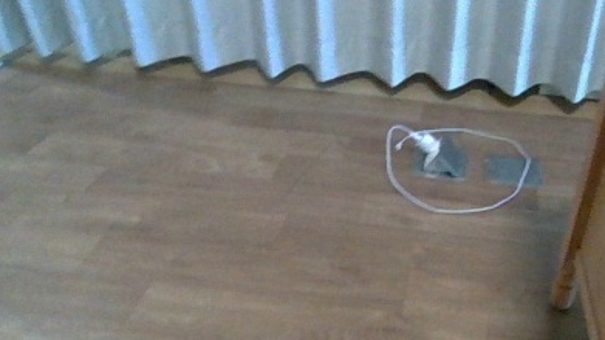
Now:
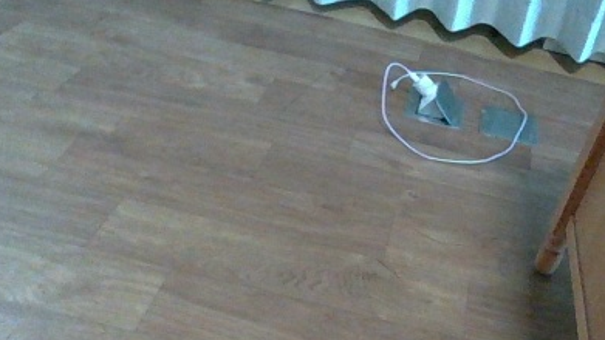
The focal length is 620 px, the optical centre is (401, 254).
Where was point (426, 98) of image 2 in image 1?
[430, 154]
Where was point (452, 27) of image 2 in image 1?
[449, 86]
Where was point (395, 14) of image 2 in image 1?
[393, 81]
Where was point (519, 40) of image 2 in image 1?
[514, 90]
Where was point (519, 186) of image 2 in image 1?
[528, 227]
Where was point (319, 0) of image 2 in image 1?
[321, 78]
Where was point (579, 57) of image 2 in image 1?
[574, 98]
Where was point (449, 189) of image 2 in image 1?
[460, 238]
